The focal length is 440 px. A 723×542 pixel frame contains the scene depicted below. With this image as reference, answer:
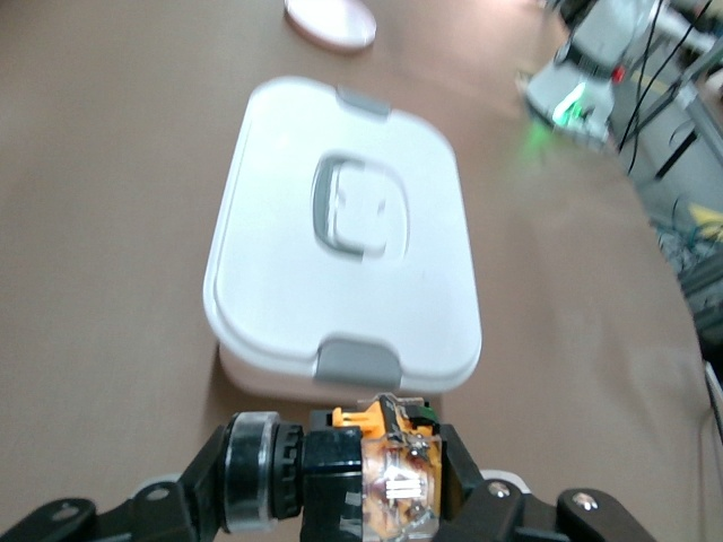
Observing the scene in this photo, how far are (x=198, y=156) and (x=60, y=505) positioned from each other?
53.3cm

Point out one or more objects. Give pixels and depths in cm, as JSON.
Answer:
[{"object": "orange switch", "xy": [367, 420], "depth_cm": 13.9}]

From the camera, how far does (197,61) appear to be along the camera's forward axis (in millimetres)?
668

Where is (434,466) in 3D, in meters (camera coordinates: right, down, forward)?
(0.021, 0.058, 0.133)

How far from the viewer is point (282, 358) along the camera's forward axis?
0.311 m

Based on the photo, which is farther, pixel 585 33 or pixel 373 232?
pixel 585 33

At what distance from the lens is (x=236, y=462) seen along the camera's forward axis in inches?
4.97

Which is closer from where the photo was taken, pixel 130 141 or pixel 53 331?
pixel 53 331

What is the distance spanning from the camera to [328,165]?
0.424 m

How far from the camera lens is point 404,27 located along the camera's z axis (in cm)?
98.9

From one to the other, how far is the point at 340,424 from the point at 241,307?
198mm

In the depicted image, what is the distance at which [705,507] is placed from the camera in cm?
57.5

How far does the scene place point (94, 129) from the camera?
53.3 cm

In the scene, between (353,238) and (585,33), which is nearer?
(353,238)

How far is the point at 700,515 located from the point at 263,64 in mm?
909

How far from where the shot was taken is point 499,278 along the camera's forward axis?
2.177 feet

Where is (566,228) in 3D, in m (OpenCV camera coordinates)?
(0.371, -0.087, 0.803)

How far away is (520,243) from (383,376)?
1.593 ft
